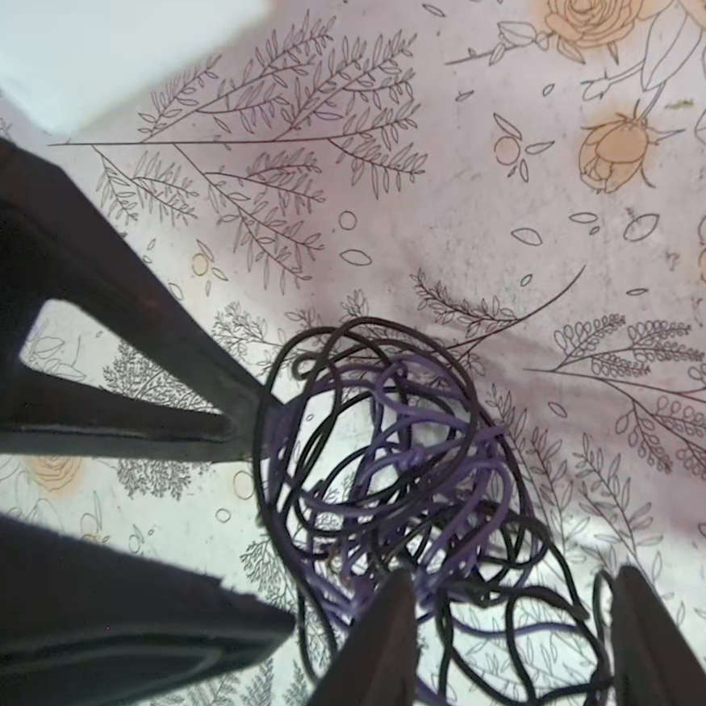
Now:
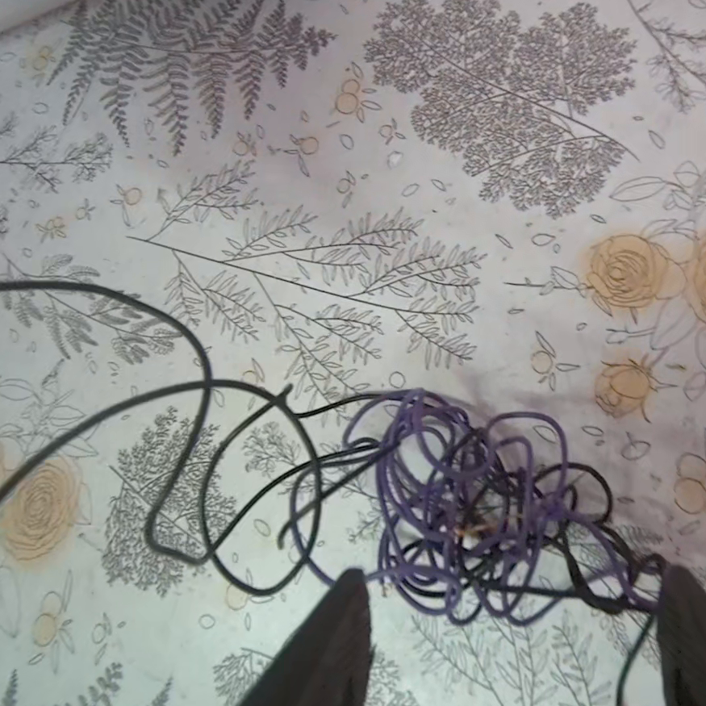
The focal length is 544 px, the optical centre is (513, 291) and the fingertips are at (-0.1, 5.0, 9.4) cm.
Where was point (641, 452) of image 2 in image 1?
[648, 228]
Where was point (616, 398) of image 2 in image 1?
[607, 169]
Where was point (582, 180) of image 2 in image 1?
out of view
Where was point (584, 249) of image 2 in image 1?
out of view
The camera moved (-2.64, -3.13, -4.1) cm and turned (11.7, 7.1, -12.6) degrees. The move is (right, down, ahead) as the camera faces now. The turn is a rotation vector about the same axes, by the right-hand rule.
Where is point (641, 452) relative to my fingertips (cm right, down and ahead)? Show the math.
Same point in image 1: (648, 228)
Lens distortion: small, but non-square pixels can throw off triangulation
Depth ≈ 18.3 cm
Right of the camera ≈ 4.3 cm
Down from the camera ≈ 5.1 cm
From the fingertips = (right, down, depth) − fingertips = (4.3, 5.1, 18.3) − (-0.1, 5.0, 9.4) = (4.4, 0.1, 8.9) cm
Between the fingers? no
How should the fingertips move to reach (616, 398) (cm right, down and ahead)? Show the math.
Same point in image 1: (607, 169)
Lens distortion: small, but non-square pixels can throw off triangulation
Depth ≈ 18.9 cm
Right of the camera ≈ 3.6 cm
Down from the camera ≈ 3.5 cm
From the fingertips = (right, down, depth) − fingertips = (3.6, 3.5, 18.9) − (-0.1, 5.0, 9.4) = (3.7, -1.5, 9.5) cm
Between the fingers? no
